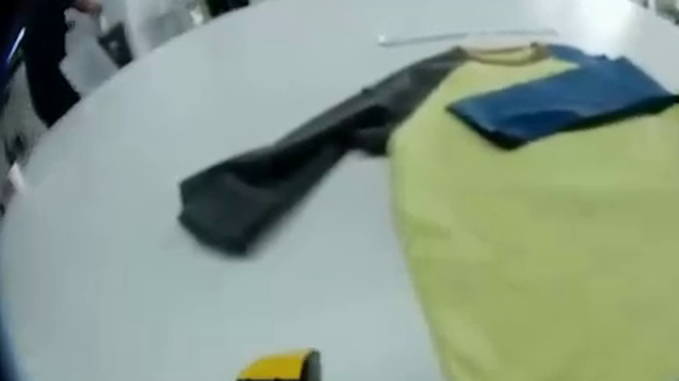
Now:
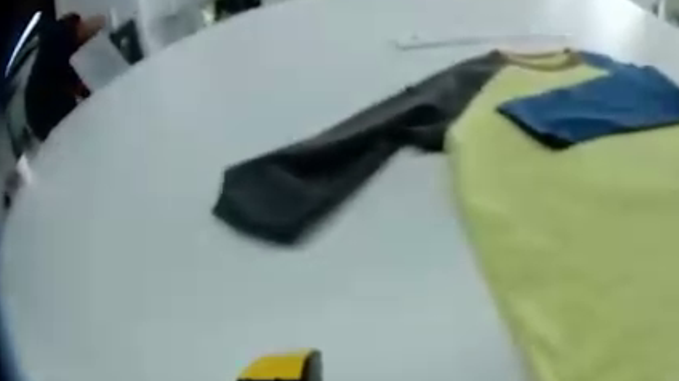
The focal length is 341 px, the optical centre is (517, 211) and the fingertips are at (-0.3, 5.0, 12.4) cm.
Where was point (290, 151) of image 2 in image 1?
[243, 158]
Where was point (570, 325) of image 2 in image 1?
[504, 343]
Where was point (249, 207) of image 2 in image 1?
[204, 216]
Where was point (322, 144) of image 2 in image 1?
[271, 151]
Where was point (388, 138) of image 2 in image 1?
[335, 142]
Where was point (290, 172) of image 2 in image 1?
[243, 179]
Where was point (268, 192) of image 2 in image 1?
[222, 201]
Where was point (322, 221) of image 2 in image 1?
[272, 229]
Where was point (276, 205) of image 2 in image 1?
[228, 214]
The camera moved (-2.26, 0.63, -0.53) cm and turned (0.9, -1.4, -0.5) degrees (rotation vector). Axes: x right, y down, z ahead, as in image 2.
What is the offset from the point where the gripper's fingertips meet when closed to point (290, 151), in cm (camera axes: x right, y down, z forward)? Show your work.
In image 1: (243, 158)
Lens distortion: too large to triangulate
Depth: about 24.0 cm
Right of the camera: about -19.3 cm
Down from the camera: about -5.1 cm
Offset = (right, down, depth) - fingertips = (-19.3, -5.1, 24.0) - (-0.3, 5.0, 12.4) = (-19.0, -10.1, 11.6) cm
Would the fingertips close on that exact spot? no
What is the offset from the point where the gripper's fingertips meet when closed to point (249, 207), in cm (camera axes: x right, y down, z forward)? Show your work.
In image 1: (204, 216)
Lens distortion: too large to triangulate
Depth: about 20.5 cm
Right of the camera: about -20.9 cm
Down from the camera: about -0.3 cm
Offset = (right, down, depth) - fingertips = (-20.9, -0.3, 20.5) - (-0.3, 5.0, 12.4) = (-20.6, -5.3, 8.1) cm
Would the fingertips close on that exact spot? no
